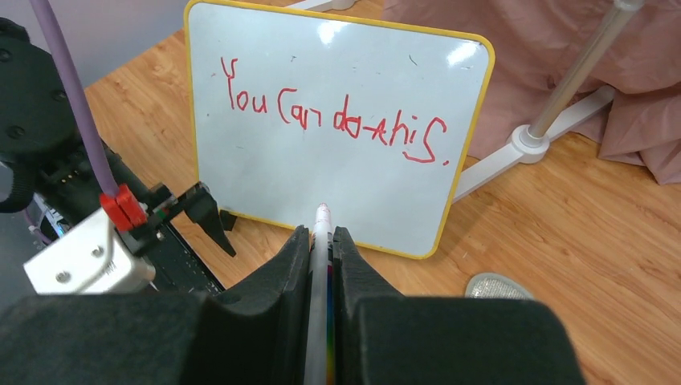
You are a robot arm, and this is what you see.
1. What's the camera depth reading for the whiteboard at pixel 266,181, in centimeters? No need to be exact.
47 cm
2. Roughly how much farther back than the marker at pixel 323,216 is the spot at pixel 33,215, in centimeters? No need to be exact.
38 cm
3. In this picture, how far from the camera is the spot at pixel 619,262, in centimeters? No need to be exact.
47 cm
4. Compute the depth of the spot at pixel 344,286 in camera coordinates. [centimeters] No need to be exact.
8 cm
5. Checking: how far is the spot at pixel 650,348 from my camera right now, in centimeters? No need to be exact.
42 cm
